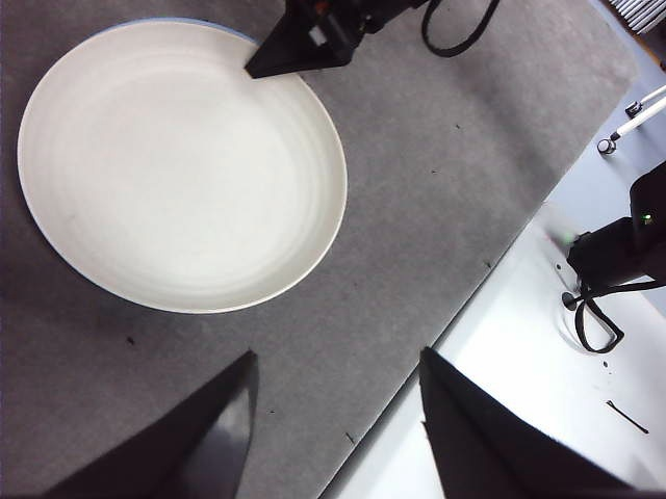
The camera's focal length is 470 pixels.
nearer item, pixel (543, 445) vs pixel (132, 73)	Pixel (543, 445).
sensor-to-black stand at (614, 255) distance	47.1 cm.
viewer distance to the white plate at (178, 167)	33.7 cm.
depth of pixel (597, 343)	48.3 cm.
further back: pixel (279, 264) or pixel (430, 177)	Pixel (430, 177).
